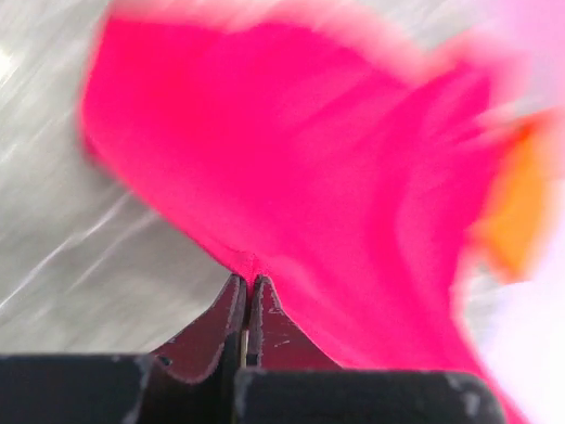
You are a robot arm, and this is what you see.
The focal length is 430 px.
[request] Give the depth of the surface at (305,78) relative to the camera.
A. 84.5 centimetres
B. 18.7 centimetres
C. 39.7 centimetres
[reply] C
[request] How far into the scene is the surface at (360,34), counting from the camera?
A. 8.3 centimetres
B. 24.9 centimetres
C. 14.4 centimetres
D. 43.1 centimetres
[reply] D
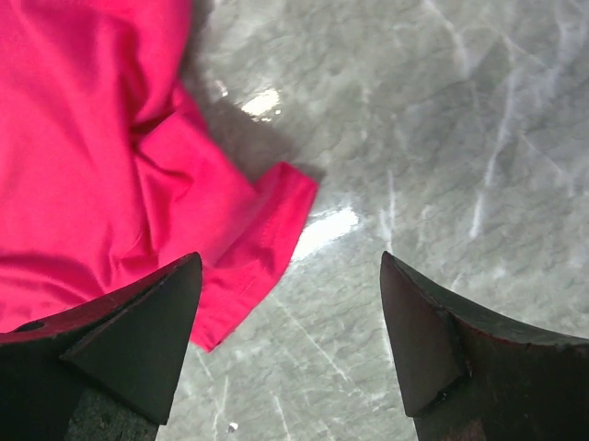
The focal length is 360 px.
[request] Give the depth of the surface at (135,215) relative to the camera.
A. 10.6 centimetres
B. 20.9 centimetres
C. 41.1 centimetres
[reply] B
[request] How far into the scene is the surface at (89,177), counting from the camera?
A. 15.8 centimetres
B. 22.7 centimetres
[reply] B
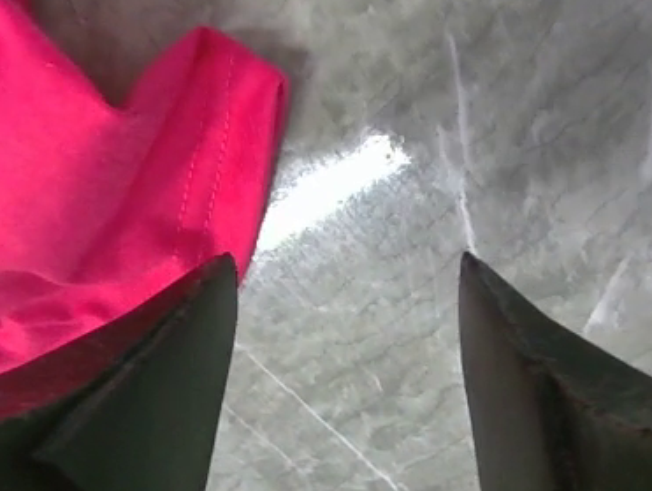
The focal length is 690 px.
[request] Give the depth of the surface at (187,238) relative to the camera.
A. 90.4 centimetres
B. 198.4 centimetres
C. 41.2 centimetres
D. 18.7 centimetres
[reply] D
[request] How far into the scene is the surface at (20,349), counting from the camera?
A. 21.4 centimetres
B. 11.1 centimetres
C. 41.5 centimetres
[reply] A
